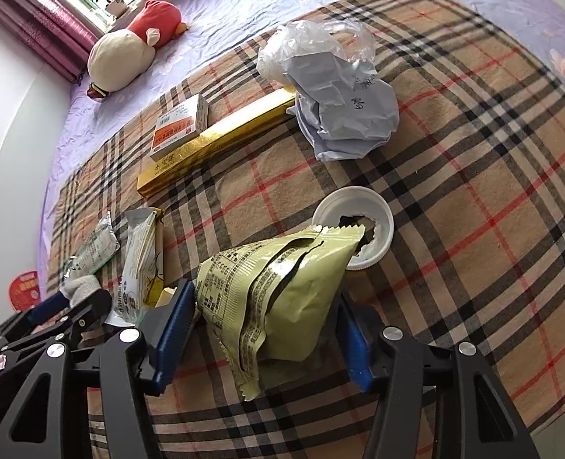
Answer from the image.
Query: Compare the point at (118, 122) with the point at (262, 63): which one is closer to the camera?
Result: The point at (262, 63)
Query: farther from camera: the point at (39, 158) than the point at (212, 207)?
Result: Yes
Query: The point at (163, 348): more than 5.7 cm from the lens or not?
Result: Yes
Query: What depth would a depth sensor at the camera report for the point at (228, 217)? I need it in centimeters.
Result: Around 16.6 cm
Query: Give me the direct distance from the point at (39, 158) to the point at (228, 217). I need it in centimeters.
Result: Around 129.9 cm
